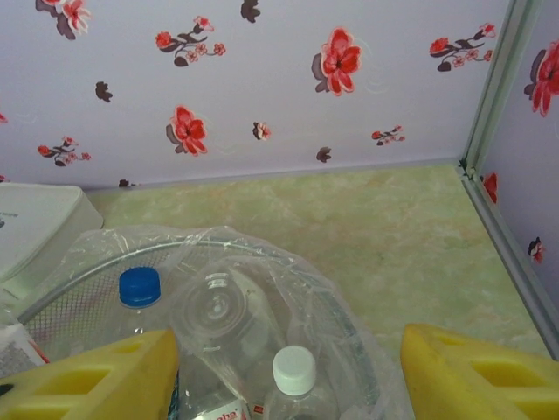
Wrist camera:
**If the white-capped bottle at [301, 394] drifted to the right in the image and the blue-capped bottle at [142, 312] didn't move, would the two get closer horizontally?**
no

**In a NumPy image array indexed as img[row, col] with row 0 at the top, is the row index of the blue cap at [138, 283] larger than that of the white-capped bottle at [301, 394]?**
no

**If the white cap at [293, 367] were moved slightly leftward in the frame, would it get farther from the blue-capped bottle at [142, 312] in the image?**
no

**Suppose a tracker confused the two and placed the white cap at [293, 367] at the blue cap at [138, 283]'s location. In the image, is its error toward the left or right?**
left

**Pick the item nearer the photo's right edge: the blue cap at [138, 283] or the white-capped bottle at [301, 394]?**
the white-capped bottle

